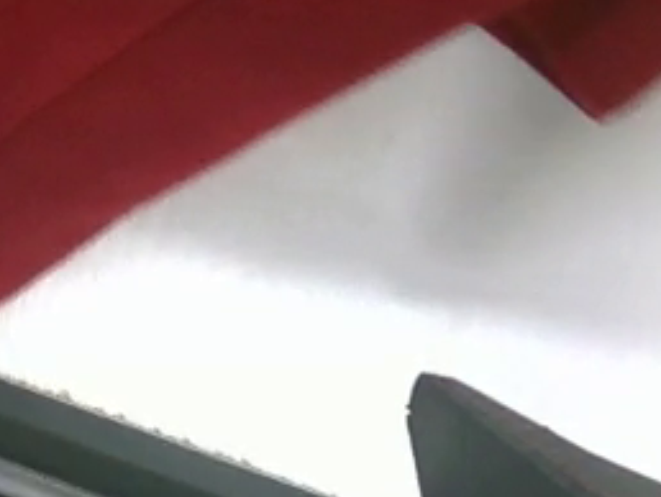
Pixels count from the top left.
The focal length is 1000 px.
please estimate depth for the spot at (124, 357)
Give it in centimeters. Around 18.0 centimeters
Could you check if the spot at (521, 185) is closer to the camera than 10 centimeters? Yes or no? No
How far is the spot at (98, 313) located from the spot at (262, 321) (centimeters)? Around 3.0 centimeters
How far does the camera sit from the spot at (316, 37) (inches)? Around 5.8 inches
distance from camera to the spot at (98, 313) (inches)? Around 7.0 inches
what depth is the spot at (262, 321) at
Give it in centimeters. Around 17.6 centimeters
